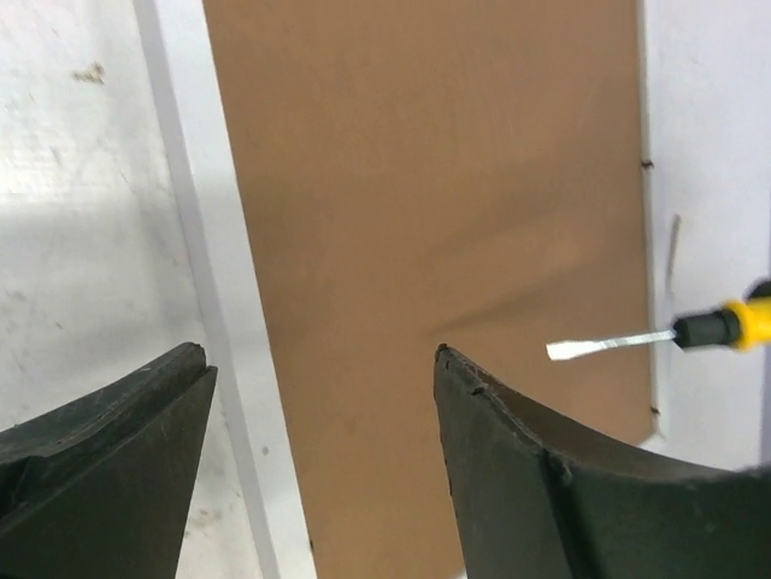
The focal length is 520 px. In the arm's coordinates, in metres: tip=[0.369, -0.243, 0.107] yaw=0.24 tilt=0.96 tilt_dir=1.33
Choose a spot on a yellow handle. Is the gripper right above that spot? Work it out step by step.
Yellow handle: at (763, 314)
Where the gripper would land: (216, 324)
Offset right in the image ≈ 0.156 m
Offset up in the image ≈ 0.009 m
Image right, in the arm's axes = (cos(yaw), sin(yaw)) = (cos(0.24), sin(0.24)) = (0.971, 0.238)
Image up, in the arm's axes = (-sin(yaw), cos(yaw)) = (-0.238, 0.971)
Move = offset right × image right + offset up × image up = 0.156 × (0.971, 0.238) + 0.009 × (-0.238, 0.971) = (0.149, 0.046) m
Goal = tip + move = (0.369, -0.243) + (0.149, 0.046) = (0.518, -0.197) m
Length of the move = √(0.149² + 0.046²) = 0.156 m
Lined up (within 0.02 m)? 0.156 ≥ 0.02, so no
